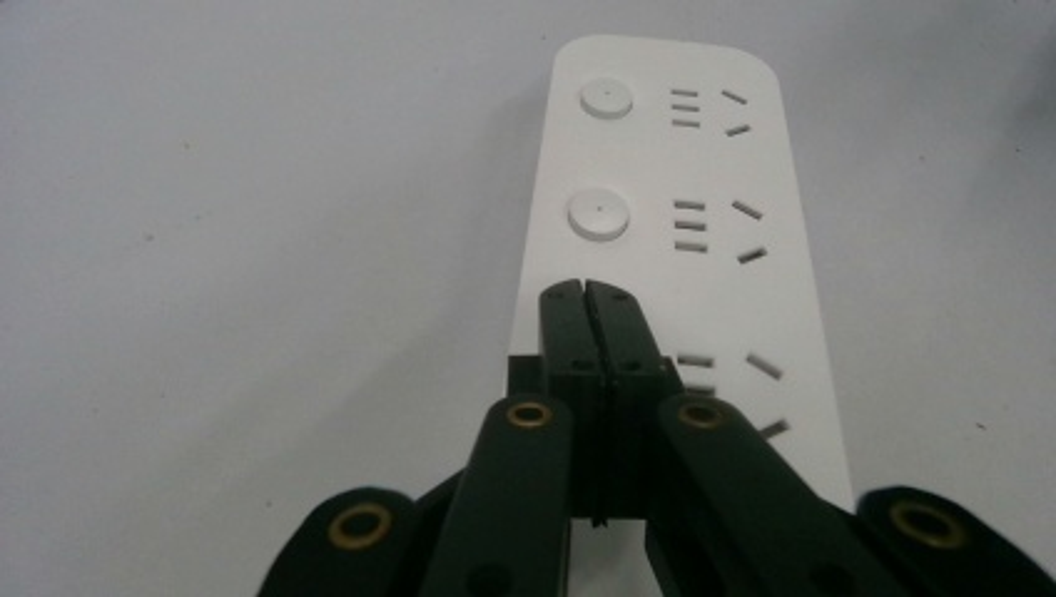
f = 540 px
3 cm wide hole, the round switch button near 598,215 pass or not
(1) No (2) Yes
2
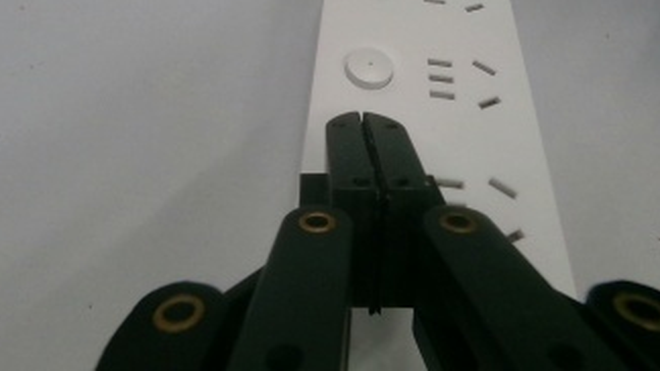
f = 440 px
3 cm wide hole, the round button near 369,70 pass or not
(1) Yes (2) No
1
